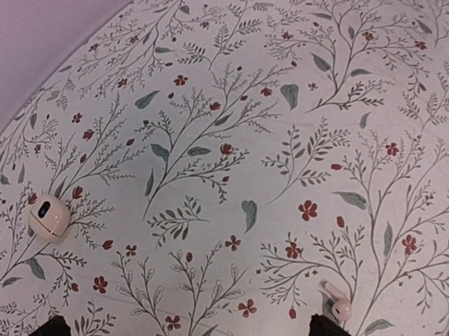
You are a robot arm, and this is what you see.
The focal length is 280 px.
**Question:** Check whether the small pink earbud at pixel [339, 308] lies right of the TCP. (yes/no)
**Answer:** Yes

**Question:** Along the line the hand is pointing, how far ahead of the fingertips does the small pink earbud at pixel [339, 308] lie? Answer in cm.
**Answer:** ~6.4 cm

